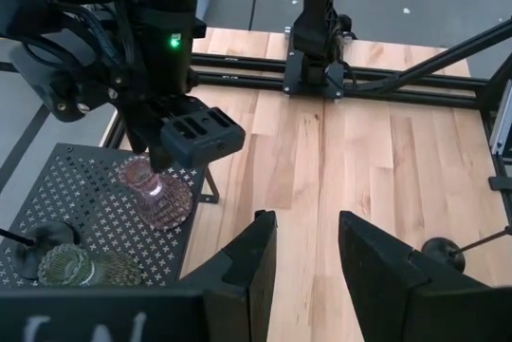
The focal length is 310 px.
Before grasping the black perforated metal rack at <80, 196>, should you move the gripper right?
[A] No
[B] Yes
A
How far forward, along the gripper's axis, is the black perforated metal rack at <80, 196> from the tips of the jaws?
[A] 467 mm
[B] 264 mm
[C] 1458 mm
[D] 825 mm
B
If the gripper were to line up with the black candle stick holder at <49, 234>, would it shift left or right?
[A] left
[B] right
A
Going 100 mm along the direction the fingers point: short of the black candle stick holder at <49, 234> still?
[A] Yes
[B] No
A
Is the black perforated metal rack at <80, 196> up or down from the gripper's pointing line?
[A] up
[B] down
B
